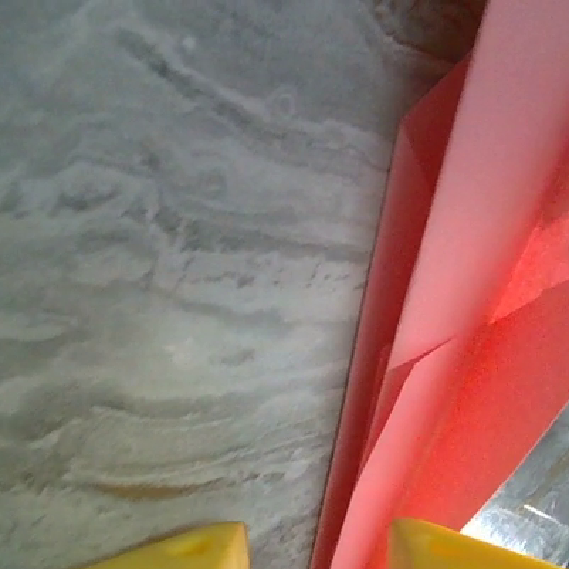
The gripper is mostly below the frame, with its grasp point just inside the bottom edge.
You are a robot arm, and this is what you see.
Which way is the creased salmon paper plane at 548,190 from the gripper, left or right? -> I'd say right.
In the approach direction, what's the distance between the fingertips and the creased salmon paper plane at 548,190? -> About 6.5 cm along the axis.
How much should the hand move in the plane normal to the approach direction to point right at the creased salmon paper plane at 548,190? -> Move the gripper 5.5 cm right and 4.7 cm up.
